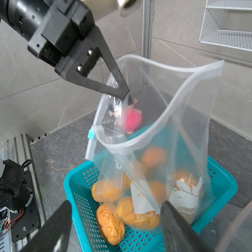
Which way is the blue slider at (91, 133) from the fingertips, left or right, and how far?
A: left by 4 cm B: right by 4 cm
A: left by 4 cm

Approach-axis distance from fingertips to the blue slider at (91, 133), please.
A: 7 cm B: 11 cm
B: 11 cm

